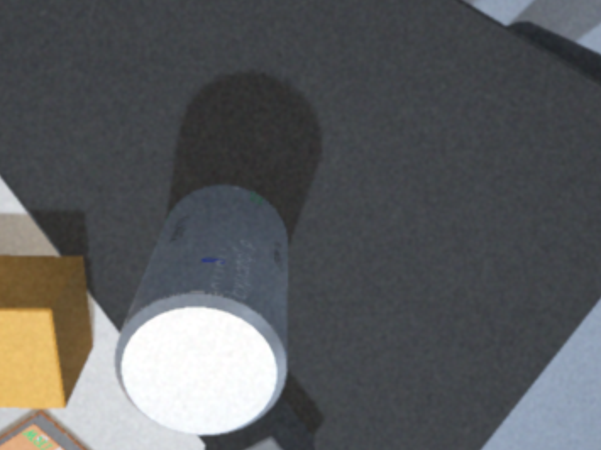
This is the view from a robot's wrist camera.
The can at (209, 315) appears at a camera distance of 256 mm.
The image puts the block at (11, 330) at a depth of 330 mm.
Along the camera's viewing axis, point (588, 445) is 1441 mm out.
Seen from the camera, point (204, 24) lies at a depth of 334 mm.
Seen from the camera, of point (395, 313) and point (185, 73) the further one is point (395, 313).
